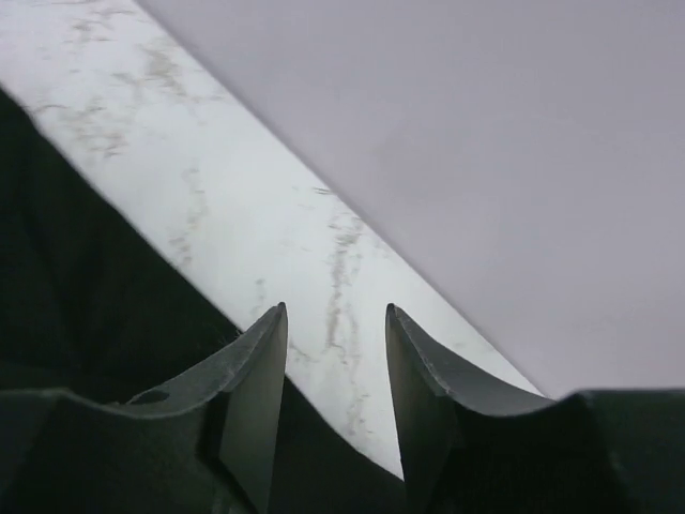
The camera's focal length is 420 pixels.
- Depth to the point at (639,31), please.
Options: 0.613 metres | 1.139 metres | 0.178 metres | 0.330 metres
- 0.178 metres
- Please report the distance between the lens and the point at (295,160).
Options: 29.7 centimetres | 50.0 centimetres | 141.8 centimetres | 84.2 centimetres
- 29.7 centimetres
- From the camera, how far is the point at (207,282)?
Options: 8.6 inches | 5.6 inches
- 8.6 inches
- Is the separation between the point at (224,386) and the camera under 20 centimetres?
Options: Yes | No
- Yes
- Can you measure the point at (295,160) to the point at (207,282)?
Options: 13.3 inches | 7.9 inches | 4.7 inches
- 4.7 inches
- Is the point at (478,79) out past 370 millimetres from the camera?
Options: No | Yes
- No
